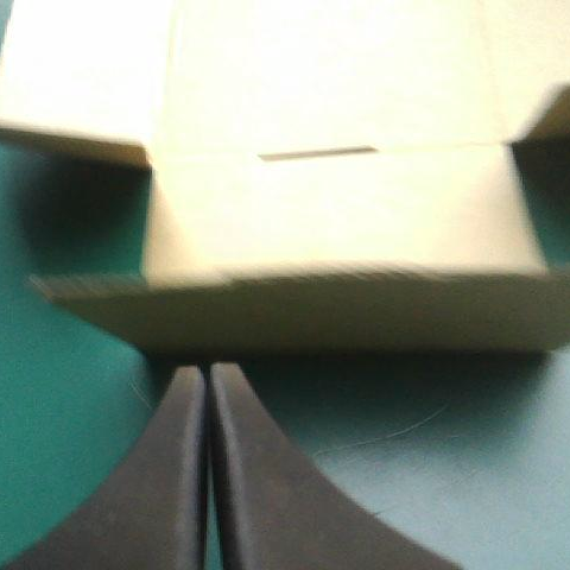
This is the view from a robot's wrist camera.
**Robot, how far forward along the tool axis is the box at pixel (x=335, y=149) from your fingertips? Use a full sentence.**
Looking down the gripper's axis, the fingertips are behind the box at pixel (x=335, y=149) by 0.203 m.

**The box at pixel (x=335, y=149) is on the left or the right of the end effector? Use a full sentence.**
Relative to my fingers, the box at pixel (x=335, y=149) is on my right.

